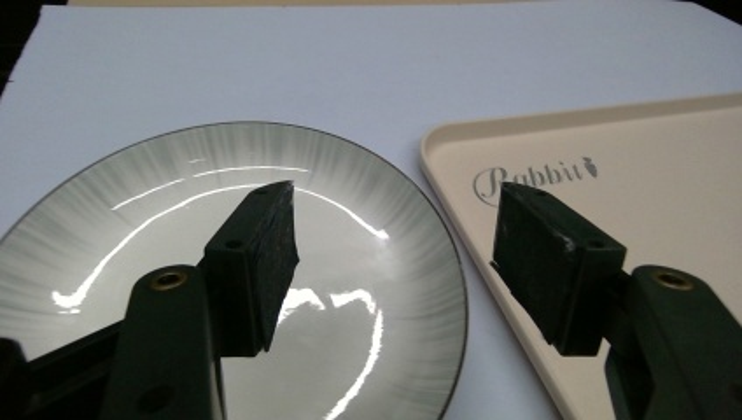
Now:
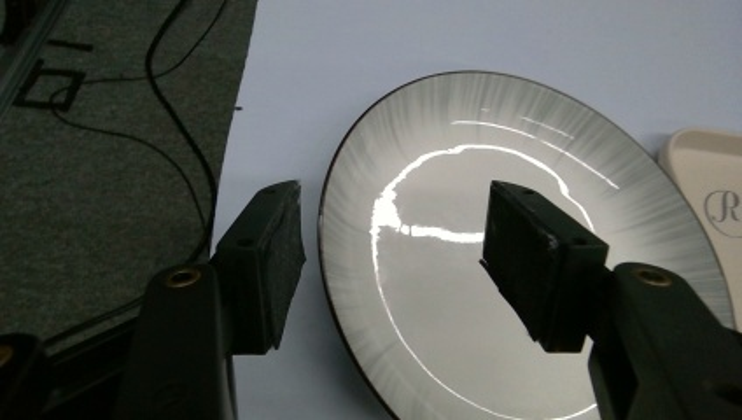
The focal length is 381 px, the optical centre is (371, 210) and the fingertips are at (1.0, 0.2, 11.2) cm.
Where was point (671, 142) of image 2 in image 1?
[422, 144]
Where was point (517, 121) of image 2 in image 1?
[259, 159]
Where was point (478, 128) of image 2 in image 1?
[218, 175]
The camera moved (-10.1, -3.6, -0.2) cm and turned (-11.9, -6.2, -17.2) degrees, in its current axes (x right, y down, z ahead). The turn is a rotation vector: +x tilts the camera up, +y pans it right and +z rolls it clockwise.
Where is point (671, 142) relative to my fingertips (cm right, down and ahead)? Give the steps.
Same point in image 1: (422, 144)
Lens distortion: small
With the camera's turn undone = (422, 144) rotated by (11.9, 6.2, 17.2) degrees = (500, 83)
Shift in x = 500 − 671 = -171 px
Pixels from centre = 500 − 371 = 129 px
Depth = (focal length × move right − pixels from centre × move ahead) / shift = (381 × (-10.1) − 129 × (-0.2)) / (-171) = (-3848.1 − (-25.8)) / (-171) = -3822.3 / (-171) = 22.4 cm
Right of the camera ≈ 17.9 cm
Down from the camera ≈ -4.0 cm
Offset = (right, down, depth) − fingertips = (17.9, -4.0, 22.4) − (1.0, 0.2, 11.2) = (16.9, -4.2, 11.2) cm
Between the fingers? no
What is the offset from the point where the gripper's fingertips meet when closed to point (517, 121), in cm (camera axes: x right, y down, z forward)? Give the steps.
Same point in image 1: (259, 159)
Lens distortion: small
With the camera's turn undone = (259, 159) rotated by (11.9, 6.2, 17.2) degrees = (330, 52)
Shift in x = 330 − 517 = -187 px
Pixels from centre = 330 − 371 = -41 px
Depth = (focal length × move right − pixels from centre × move ahead) / shift = (381 × (-10.1) − (-41) × (-0.2)) / (-187) = (-3848.1 − 8.2) / (-187) = -3856.3 / (-187) = 20.6 cm
Right of the camera = (x − centre x) × depth / focal length = (517 − 371) × 20.6 / 381 = 7.9 cm
Down from the camera = (y − centre y) × depth / focal length = (121 − 210) × 20.6 / 381 = -4.8 cm
Offset = (right, down, depth) − fingertips = (7.9, -4.8, 20.6) − (1.0, 0.2, 11.2) = (6.9, -5.0, 9.4) cm
Between the fingers? no
